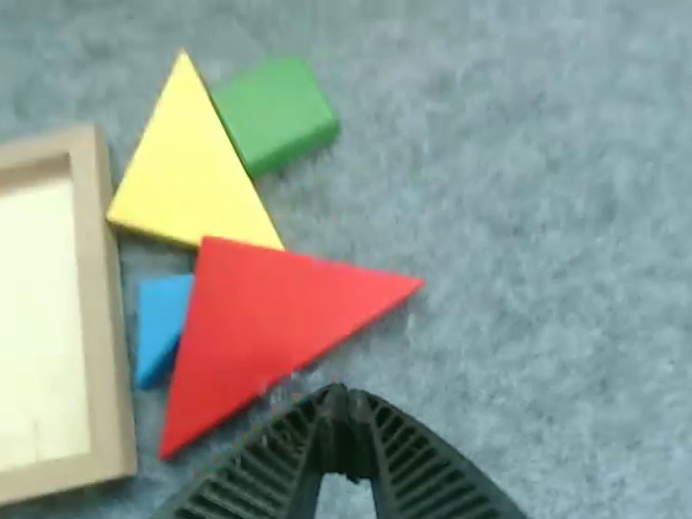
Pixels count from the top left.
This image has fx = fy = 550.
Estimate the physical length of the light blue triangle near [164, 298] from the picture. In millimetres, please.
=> About 33 mm.
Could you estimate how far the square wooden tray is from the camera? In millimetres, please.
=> Somewhere near 176 mm.
